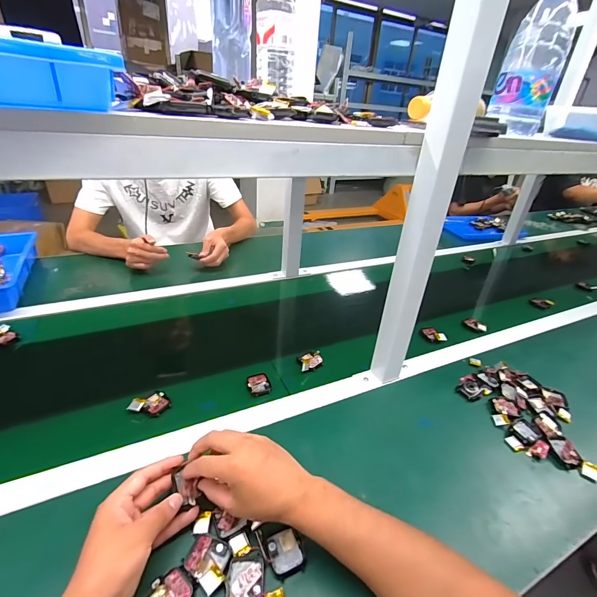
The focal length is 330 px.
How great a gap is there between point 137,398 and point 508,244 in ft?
4.150

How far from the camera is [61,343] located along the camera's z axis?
1.077 m

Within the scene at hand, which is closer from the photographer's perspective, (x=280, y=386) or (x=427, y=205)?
(x=427, y=205)

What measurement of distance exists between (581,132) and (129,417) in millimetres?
944

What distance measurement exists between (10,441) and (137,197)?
777mm

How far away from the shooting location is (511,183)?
53.92 inches

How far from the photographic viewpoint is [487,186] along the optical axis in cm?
152.0

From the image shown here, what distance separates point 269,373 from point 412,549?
1.097 feet

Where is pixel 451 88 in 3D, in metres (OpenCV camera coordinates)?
(0.180, -0.247, 0.377)

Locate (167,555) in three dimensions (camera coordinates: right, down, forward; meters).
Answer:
(-0.139, 0.272, 0.367)

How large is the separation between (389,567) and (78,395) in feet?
3.681

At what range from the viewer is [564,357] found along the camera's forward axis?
73.8cm

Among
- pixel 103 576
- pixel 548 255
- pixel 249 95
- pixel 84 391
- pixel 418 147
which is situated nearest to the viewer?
pixel 103 576

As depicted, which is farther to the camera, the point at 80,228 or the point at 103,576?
the point at 80,228

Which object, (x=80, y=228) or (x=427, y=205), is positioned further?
(x=80, y=228)

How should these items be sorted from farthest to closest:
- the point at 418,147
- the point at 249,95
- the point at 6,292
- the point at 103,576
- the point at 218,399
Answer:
the point at 6,292, the point at 218,399, the point at 418,147, the point at 249,95, the point at 103,576

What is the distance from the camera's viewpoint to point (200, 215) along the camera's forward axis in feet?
3.804

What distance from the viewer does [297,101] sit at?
16.89 inches

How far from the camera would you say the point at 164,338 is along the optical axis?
3.921 ft

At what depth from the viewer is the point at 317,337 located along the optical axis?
5.475ft

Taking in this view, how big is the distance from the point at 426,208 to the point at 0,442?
0.658 metres

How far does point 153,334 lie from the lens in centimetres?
118.6

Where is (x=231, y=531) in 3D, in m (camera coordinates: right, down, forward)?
(-0.075, 0.262, 0.388)
